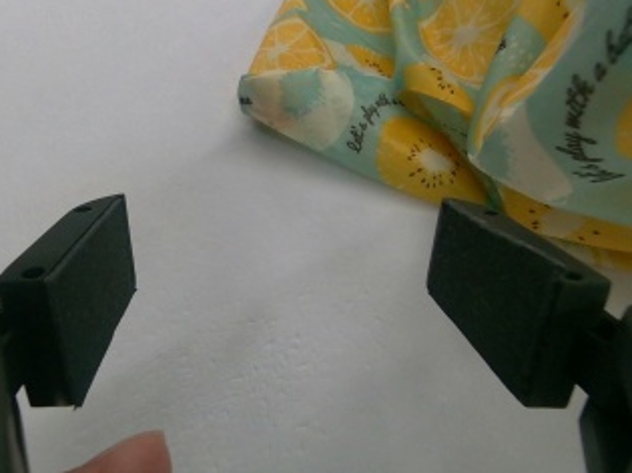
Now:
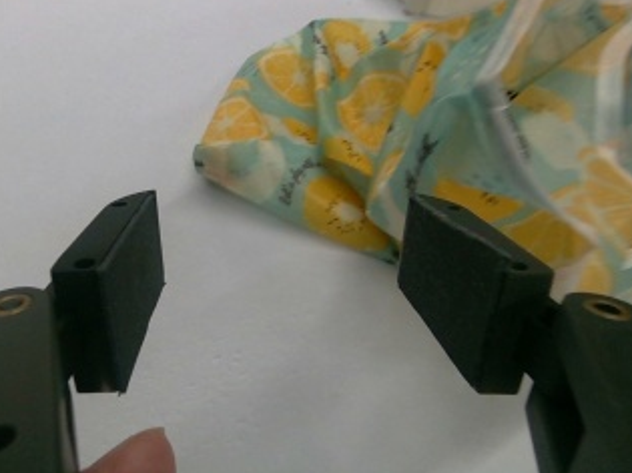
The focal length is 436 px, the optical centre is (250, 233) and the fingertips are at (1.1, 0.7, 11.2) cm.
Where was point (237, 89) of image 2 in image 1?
[291, 9]
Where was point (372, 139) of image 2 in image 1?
[465, 67]
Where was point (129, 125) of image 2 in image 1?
[160, 57]
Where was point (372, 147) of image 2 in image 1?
[466, 77]
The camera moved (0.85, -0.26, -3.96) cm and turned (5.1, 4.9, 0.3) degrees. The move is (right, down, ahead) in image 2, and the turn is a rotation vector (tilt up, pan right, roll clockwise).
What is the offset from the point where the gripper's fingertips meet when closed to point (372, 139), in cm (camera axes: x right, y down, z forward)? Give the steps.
In image 1: (465, 67)
Lens distortion: small
Without the rotation = (465, 67) rotated by (-5.1, -4.9, -0.3) degrees = (414, 114)
Parallax in x = 414 − 372 = 42 px
Pixels from centre = 414 − 250 = 164 px
Depth = (focal length × move right − pixels from centre × move ahead) ÷ parallax = (436 × 0.85 − 164 × (-3.96)) ÷ 42 = (370.6 − (-649.44)) ÷ 42 = 1020.04 ÷ 42 = 24.3 cm
Right of the camera = (x − centre x) × depth ÷ focal length = (372 − 250) × 24.3 ÷ 436 = 6.8 cm
Down from the camera = (y − centre y) × depth ÷ focal length = (139 − 233) × 24.3 ÷ 436 = -5.2 cm
From the fingertips = (right, down, depth) − fingertips = (6.8, -5.2, 24.3) − (1.1, 0.7, 11.2) = (5.7, -5.9, 13.1) cm
Between the fingers? no
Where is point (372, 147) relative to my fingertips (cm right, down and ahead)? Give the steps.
In image 1: (466, 77)
Lens distortion: small
Without the rotation = (466, 77) rotated by (-5.1, -4.9, -0.3) degrees = (416, 123)
Parallax in x = 416 − 372 = 44 px
Pixels from centre = 416 − 250 = 166 px
Depth = (focal length × move right − pixels from centre × move ahead) ÷ parallax = (436 × 0.85 − 166 × (-3.96)) ÷ 44 = (370.6 − (-657.36)) ÷ 44 = 1027.96 ÷ 44 = 23.4 cm
Right of the camera = (x − centre x) × depth ÷ focal length = (372 − 250) × 23.4 ÷ 436 = 6.5 cm
Down from the camera = (y − centre y) × depth ÷ focal length = (147 − 233) × 23.4 ÷ 436 = -4.6 cm
From the fingertips = (right, down, depth) − fingertips = (6.5, -4.6, 23.4) − (1.1, 0.7, 11.2) = (5.4, -5.3, 12.2) cm
Between the fingers? no
